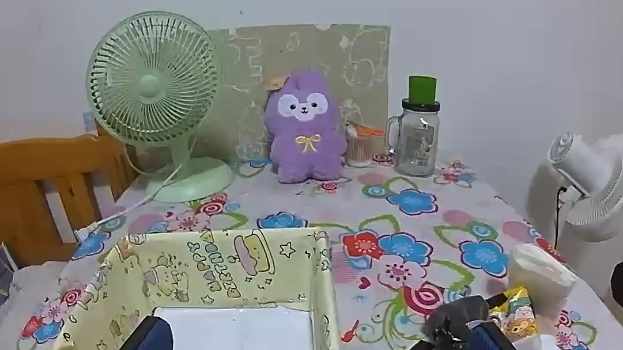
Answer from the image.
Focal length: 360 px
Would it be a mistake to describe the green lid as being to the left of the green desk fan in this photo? Yes
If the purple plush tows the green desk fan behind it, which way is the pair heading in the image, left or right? Right
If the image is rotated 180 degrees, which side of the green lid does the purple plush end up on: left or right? Right
